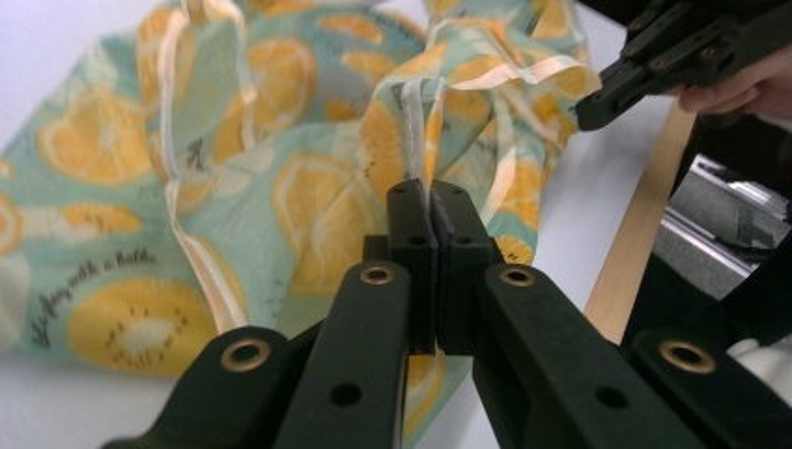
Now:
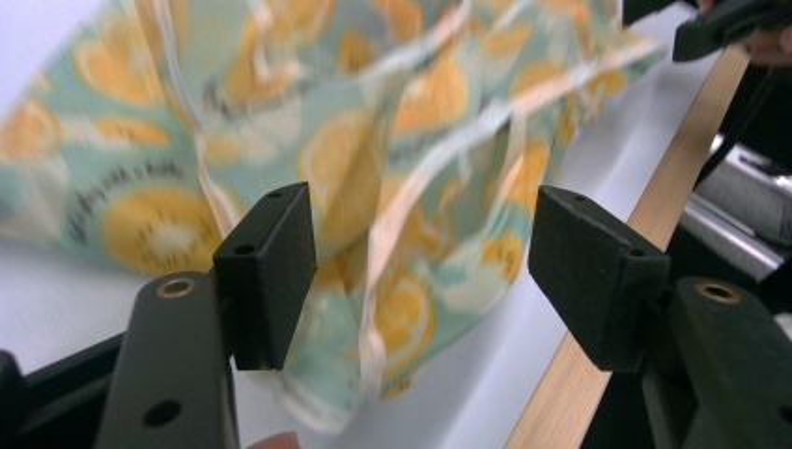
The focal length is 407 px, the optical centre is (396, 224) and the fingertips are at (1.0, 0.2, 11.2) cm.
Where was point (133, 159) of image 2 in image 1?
[102, 251]
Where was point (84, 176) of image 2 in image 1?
[48, 275]
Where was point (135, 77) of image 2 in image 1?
[104, 156]
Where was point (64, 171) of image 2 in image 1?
[25, 270]
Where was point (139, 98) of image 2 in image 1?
[109, 179]
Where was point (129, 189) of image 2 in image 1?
[98, 284]
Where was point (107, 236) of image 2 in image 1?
[73, 338]
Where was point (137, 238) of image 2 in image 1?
[106, 339]
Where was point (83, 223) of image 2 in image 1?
[45, 326]
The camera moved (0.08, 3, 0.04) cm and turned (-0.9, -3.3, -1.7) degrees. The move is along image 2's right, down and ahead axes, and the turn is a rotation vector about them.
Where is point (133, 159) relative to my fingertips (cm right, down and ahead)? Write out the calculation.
In image 1: (102, 251)
Lens distortion: small
Without the rotation = (102, 251) rotated by (0.9, 3.3, 1.7) degrees = (136, 236)
Shift in y = 236 − 159 = 77 px
Pixels from centre = 236 − 224 = 12 px
Depth = (focal length × move down − pixels from centre × move ahead) / shift = (407 × 3 − 12 × 0.04) / 77 = (1221 − 0.48) / 77 = 1220.52 / 77 = 15.9 cm
Right of the camera = (x − centre x) × depth / focal length = (133 − 396) × 15.9 / 407 = -10.3 cm
Down from the camera = (y − centre y) × depth / focal length = (159 − 224) × 15.9 / 407 = -2.5 cm
Offset = (right, down, depth) − fingertips = (-10.3, -2.5, 15.9) − (1.0, 0.2, 11.2) = (-11.3, -2.7, 4.7) cm
Between the fingers? no
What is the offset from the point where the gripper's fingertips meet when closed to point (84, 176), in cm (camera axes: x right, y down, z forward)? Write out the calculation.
In image 1: (48, 275)
Lens distortion: small
Without the rotation = (48, 275) rotated by (0.9, 3.3, 1.7) degrees = (86, 257)
Shift in y = 257 − 176 = 81 px
Pixels from centre = 257 − 224 = 33 px
Depth = (focal length × move down − pixels from centre × move ahead) / shift = (407 × 3 − 33 × 0.04) / 81 = (1221 − 1.32) / 81 = 1219.68 / 81 = 15.1 cm
Right of the camera = (x − centre x) × depth / focal length = (84 − 396) × 15.1 / 407 = -11.6 cm
Down from the camera = (y − centre y) × depth / focal length = (176 − 224) × 15.1 / 407 = -1.8 cm
Offset = (right, down, depth) − fingertips = (-11.6, -1.8, 15.1) − (1.0, 0.2, 11.2) = (-12.6, -2.0, 3.9) cm
Between the fingers? no
